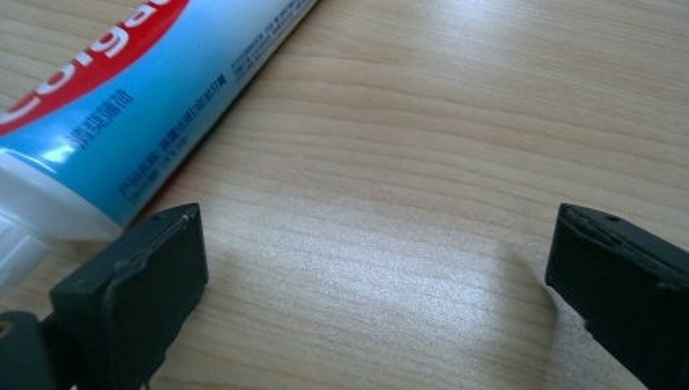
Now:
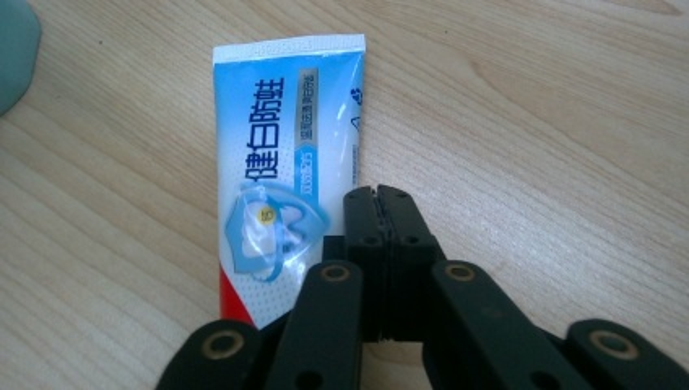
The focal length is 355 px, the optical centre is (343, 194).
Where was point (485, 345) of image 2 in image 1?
on the gripper
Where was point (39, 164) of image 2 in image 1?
out of view
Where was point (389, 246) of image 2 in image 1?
on the gripper
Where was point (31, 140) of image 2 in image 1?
out of view
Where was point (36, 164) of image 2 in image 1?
out of view
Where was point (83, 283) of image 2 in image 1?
out of view
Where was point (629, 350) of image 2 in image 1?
on the gripper
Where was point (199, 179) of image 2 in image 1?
out of view
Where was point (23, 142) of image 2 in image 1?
out of view
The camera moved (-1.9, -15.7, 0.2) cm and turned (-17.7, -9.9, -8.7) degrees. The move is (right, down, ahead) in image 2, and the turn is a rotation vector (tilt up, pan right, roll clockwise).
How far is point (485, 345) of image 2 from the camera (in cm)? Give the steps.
Match in image 1: it moves with the camera, so can't triangulate
Depth ≈ 5.2 cm
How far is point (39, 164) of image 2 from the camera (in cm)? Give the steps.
Match in image 1: out of view, so can't triangulate
Depth ≈ 14.8 cm
